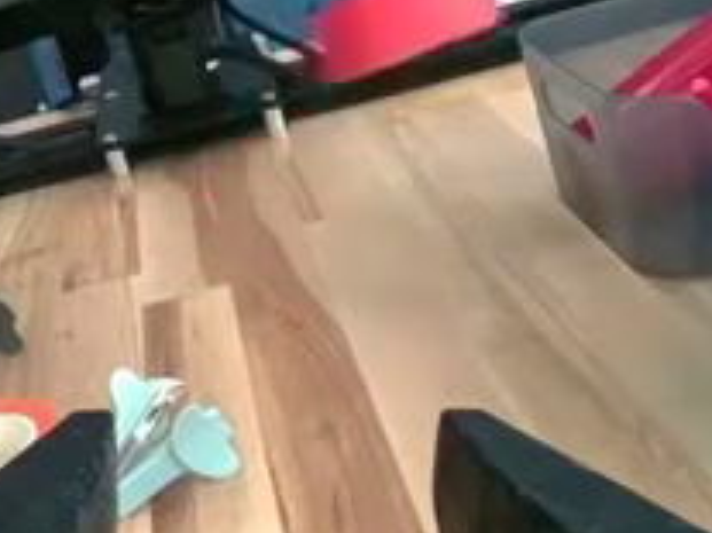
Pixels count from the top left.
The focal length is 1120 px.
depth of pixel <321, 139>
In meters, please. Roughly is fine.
Somewhere near 0.71 m.
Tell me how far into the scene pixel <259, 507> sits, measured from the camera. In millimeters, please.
Pixel <259, 507> sits about 384 mm away.
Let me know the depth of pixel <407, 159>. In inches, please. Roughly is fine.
26 in from the camera.
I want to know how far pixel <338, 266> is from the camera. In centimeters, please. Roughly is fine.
Its depth is about 55 cm.
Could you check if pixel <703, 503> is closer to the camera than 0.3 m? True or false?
False
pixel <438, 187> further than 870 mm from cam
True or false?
False
